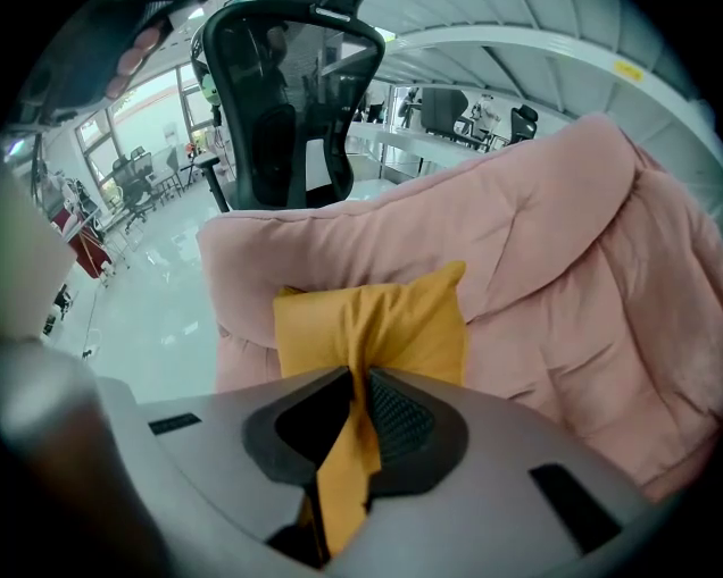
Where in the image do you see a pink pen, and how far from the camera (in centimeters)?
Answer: The camera can't see the pink pen from here.
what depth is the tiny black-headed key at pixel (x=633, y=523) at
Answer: I can't find the tiny black-headed key in this picture.
